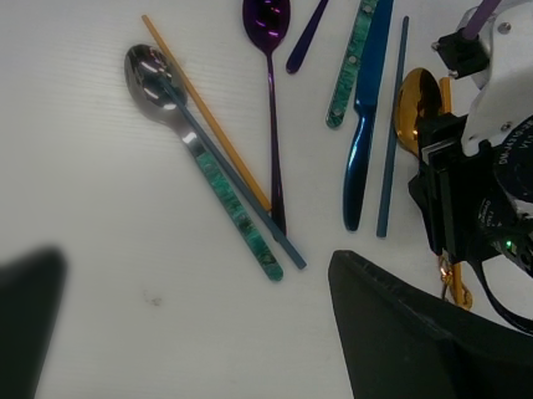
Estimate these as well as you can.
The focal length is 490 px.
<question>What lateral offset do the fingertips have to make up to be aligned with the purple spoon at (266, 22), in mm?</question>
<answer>Right: 45 mm</answer>
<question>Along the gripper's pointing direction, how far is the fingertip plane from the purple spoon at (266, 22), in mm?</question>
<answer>268 mm</answer>
